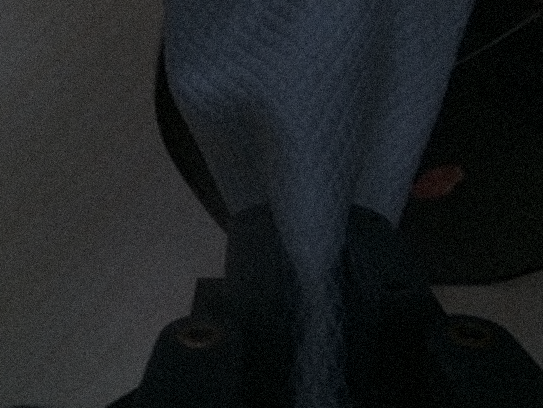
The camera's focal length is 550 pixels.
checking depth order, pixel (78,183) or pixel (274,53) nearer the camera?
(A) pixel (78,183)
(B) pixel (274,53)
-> B
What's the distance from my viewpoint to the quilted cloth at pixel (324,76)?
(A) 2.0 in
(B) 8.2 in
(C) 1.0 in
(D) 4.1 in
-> D
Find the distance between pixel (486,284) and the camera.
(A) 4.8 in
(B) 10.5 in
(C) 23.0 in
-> B
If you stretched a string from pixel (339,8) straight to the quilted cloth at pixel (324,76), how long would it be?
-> 0.6 in
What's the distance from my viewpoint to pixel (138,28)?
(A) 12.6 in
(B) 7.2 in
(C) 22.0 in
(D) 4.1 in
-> A
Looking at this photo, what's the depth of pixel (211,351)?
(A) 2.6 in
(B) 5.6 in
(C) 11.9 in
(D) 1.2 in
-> A
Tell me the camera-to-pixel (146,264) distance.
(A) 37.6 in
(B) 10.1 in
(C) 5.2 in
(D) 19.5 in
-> B
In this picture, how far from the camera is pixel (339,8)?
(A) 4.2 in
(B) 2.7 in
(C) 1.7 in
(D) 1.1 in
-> A
